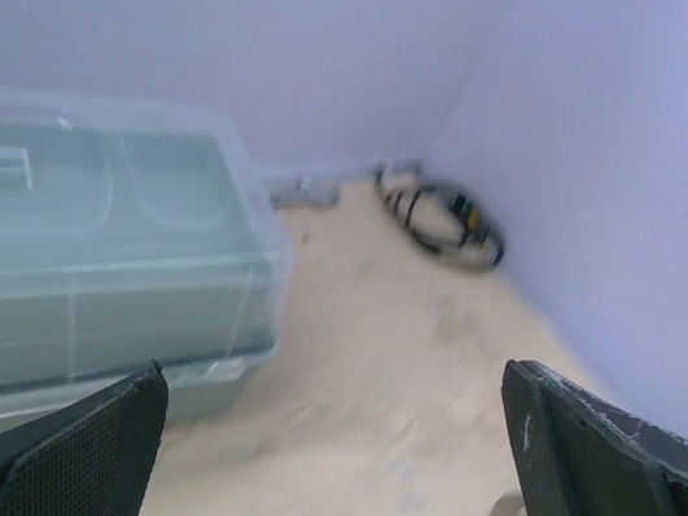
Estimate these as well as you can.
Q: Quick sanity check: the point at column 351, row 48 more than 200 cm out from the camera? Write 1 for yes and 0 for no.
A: 0
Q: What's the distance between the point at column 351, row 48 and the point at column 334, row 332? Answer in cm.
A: about 37.7 cm
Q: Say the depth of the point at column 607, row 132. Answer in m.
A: about 0.734 m
